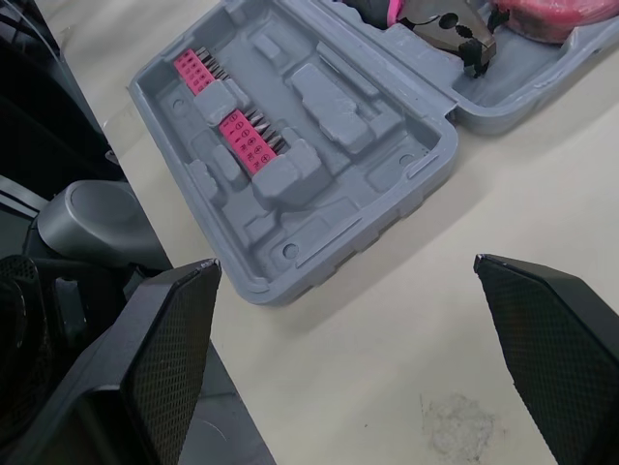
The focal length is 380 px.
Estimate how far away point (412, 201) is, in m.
0.167
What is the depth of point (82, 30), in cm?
35.7
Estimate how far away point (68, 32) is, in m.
0.366
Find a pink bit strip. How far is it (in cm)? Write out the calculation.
Pixel: (254, 152)
Endpoints: (234, 151), (257, 132)
Size in the image = sqrt((257 - 234)^2 + (151 - 132)^2) = 30 px
Actual size ≈ 1.6 cm
Depth = focal length * actual size / size in the image = 380 * 1.6 / 30 = 20.3 cm
